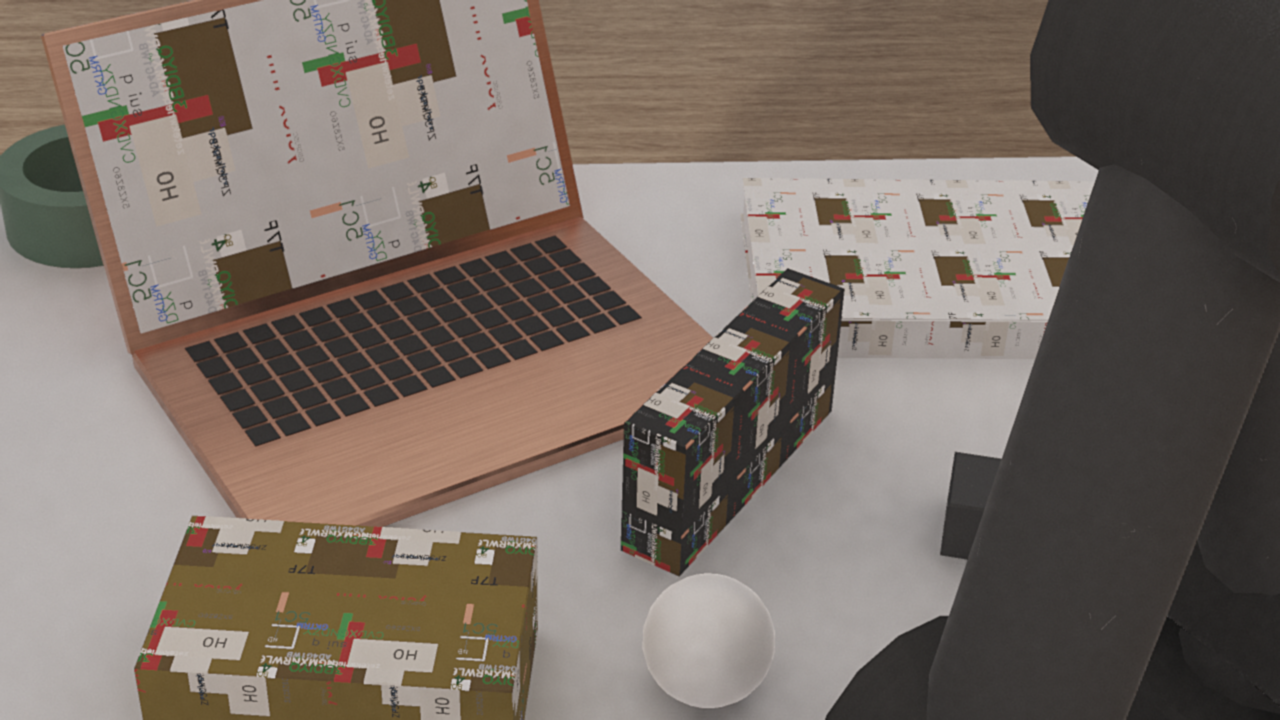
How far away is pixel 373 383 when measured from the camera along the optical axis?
1183 mm

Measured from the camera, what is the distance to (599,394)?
1181mm

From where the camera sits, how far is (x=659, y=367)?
1.205 meters

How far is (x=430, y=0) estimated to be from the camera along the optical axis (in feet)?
4.161

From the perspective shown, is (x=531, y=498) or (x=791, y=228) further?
(x=791, y=228)

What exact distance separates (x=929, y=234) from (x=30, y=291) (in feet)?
1.940

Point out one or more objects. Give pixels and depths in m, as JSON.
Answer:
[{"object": "ball", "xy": [708, 640], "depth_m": 0.951}, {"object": "box", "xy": [729, 420], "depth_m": 1.054}]

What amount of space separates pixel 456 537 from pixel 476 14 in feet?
1.420

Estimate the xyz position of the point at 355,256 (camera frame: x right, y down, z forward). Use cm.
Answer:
(-18.4, -6.7, 126.7)

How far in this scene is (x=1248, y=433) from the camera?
0.814m

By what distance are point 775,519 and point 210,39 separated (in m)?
0.454

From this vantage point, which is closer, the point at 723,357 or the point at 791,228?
the point at 723,357

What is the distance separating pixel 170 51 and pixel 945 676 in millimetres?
637

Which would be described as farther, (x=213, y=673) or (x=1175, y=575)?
(x=213, y=673)

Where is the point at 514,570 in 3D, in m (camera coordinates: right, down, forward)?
(-0.062, 0.104, 0.972)

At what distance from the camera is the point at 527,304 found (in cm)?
125.6

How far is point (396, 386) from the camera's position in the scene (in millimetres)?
1181

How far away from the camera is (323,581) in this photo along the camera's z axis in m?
0.961
